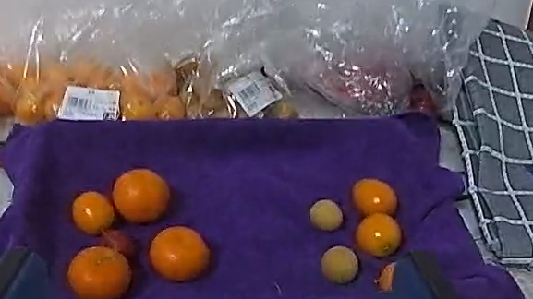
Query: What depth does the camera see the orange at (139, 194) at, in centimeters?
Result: 42.2 cm
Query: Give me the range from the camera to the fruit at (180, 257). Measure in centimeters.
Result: 38.2 cm
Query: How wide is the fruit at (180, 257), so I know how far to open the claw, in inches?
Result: 1.6 in
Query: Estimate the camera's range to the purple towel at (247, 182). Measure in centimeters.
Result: 48.6 cm
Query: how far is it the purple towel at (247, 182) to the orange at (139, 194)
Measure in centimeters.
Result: 10.6 cm
